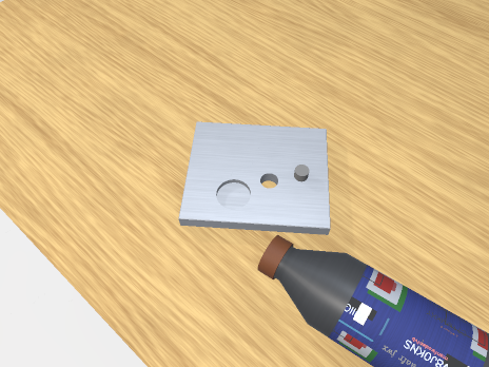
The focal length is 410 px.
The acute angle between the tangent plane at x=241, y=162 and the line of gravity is 90 degrees.
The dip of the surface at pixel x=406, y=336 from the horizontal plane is 22 degrees.
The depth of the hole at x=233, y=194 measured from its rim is 0.5 cm.
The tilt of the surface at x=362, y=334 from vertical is 40 degrees.
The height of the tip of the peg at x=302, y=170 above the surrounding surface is 0.9 cm.
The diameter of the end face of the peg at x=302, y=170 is 1.2 cm.
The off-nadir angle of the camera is 32 degrees.
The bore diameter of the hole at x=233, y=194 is 3.0 cm.
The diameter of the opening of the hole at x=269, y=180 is 1.6 cm.
